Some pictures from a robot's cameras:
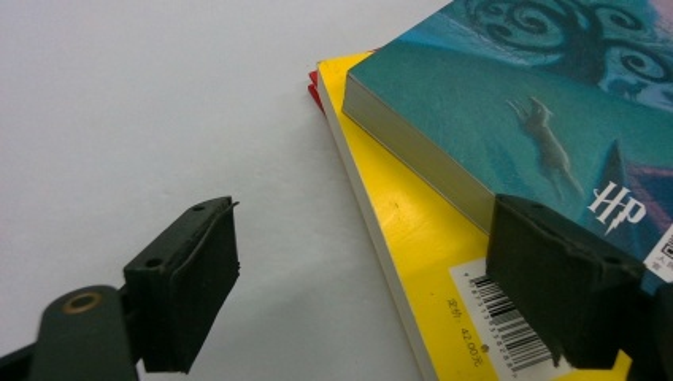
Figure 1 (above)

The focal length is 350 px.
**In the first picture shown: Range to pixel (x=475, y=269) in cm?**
~10.4 cm

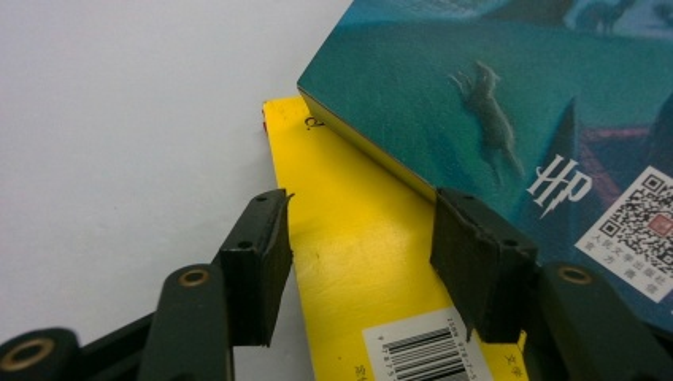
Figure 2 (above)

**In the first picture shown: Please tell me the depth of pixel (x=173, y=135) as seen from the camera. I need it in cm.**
~16.4 cm

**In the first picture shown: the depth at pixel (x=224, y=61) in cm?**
~18.8 cm

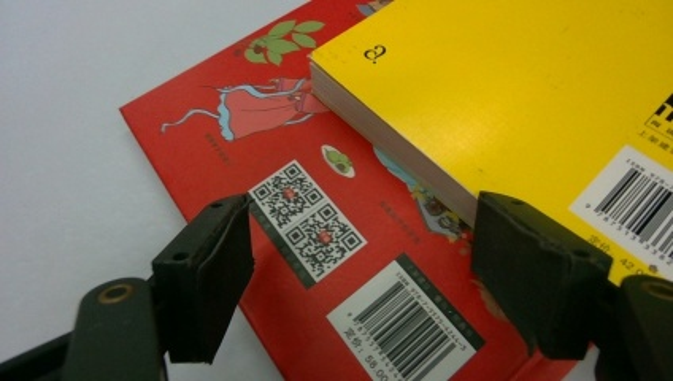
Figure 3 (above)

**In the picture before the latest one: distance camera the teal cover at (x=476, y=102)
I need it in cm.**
~11.0 cm

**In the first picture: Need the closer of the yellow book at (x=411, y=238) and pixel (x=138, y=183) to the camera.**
The yellow book at (x=411, y=238)

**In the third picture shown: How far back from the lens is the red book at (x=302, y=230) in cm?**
~11.6 cm

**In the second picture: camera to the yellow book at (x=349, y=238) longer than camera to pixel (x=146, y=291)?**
No

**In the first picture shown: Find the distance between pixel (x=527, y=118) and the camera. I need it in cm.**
~9.8 cm

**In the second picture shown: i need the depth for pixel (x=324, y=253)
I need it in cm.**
~10.7 cm

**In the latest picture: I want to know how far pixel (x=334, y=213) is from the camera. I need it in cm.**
~11.8 cm

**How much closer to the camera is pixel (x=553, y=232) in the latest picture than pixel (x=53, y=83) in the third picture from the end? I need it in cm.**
11.0 cm

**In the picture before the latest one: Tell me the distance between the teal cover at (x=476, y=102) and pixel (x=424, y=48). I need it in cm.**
~2.7 cm

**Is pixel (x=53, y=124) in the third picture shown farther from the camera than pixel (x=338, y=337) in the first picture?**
Yes

